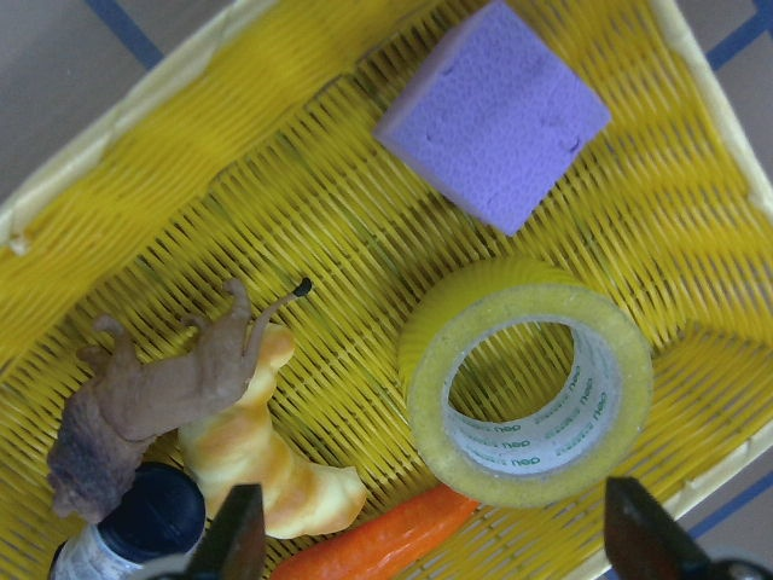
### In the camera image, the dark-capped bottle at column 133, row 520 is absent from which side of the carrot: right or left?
right

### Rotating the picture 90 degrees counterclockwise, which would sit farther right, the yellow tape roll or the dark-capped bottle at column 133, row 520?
the dark-capped bottle

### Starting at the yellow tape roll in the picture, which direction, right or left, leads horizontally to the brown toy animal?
left

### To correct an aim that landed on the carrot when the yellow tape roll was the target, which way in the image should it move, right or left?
right

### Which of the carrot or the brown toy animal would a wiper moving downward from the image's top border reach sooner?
the brown toy animal

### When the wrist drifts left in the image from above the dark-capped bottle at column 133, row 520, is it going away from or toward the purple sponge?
away from

